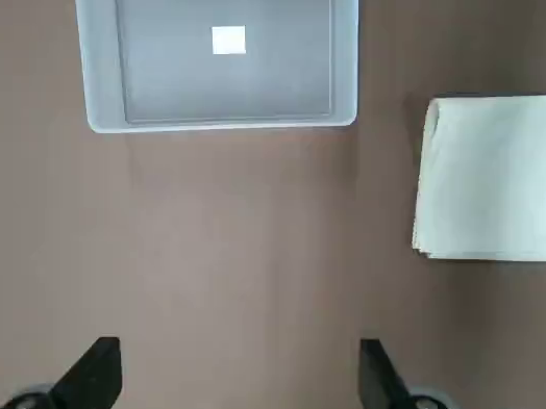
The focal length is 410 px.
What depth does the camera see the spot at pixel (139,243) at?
61 cm

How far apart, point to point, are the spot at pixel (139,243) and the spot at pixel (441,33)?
53 cm

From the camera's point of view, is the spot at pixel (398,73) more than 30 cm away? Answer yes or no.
yes

